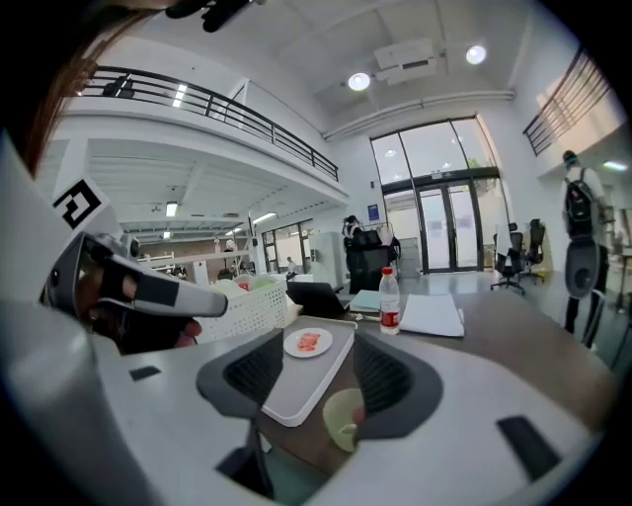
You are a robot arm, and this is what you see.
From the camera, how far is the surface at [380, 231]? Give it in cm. approx. 327cm
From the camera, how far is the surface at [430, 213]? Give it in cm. approx. 319cm
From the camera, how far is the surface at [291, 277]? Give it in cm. approx. 549cm
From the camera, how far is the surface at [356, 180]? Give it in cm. approx. 391cm
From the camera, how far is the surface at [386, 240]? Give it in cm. approx. 317cm
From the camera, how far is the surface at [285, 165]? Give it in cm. approx. 225cm
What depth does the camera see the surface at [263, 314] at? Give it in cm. approx. 45cm
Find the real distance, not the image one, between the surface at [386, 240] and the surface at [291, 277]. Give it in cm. approx. 360cm
